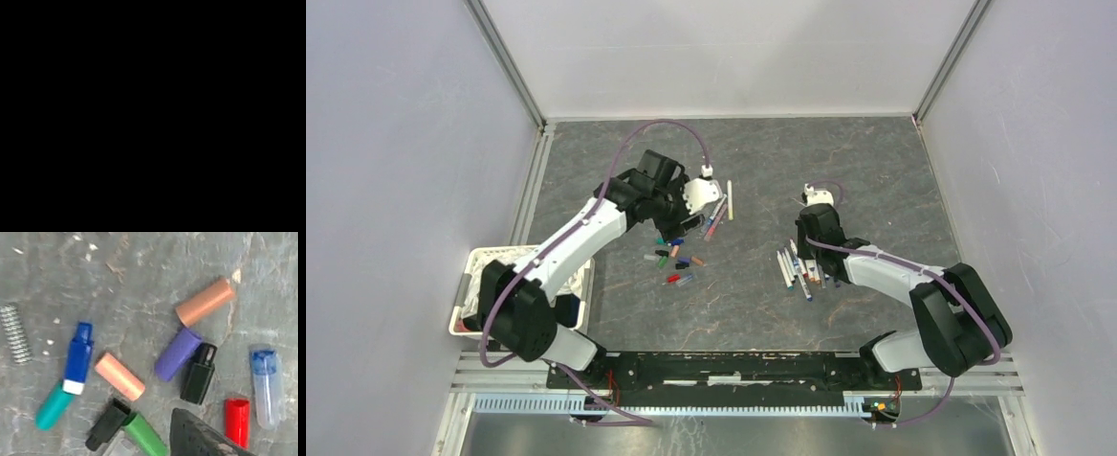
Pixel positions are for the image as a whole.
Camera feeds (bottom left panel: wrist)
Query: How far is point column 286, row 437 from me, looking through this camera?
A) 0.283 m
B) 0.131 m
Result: A) 0.283 m
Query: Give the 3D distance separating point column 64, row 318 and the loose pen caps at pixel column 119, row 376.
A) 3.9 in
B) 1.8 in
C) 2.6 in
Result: B) 1.8 in
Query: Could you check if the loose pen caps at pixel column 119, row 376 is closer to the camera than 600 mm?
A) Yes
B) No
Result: A) Yes
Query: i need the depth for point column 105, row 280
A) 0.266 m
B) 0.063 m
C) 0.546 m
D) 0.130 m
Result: A) 0.266 m
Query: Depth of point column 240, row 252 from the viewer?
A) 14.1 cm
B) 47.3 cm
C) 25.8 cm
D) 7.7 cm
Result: C) 25.8 cm
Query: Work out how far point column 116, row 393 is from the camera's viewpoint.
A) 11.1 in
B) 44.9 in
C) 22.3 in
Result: A) 11.1 in
